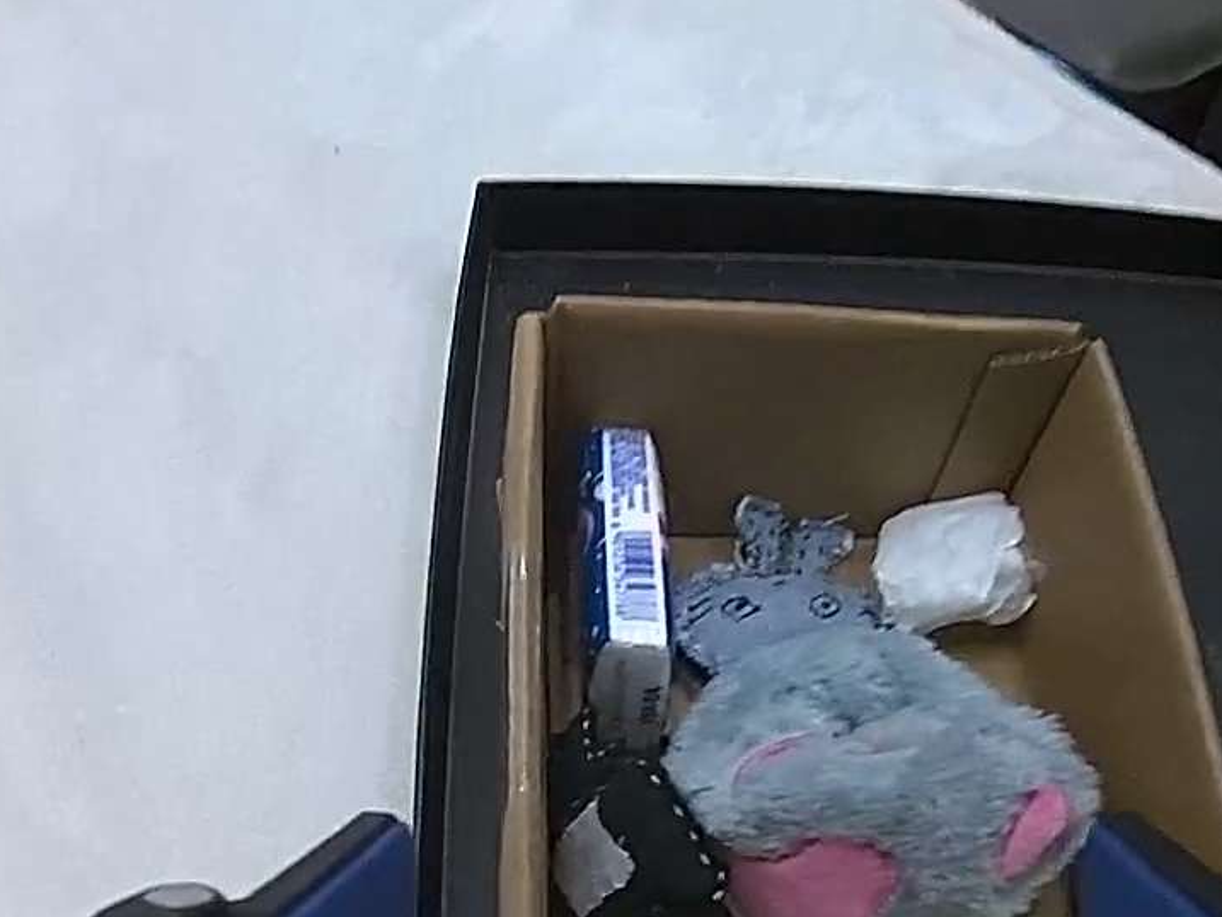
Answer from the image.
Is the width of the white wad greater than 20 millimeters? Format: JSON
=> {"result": true}
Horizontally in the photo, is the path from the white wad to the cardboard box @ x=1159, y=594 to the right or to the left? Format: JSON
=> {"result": "right"}
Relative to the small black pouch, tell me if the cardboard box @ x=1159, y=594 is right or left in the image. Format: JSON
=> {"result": "right"}
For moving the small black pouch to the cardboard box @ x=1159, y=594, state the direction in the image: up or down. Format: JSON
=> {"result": "up"}
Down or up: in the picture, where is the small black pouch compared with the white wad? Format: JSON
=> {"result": "down"}
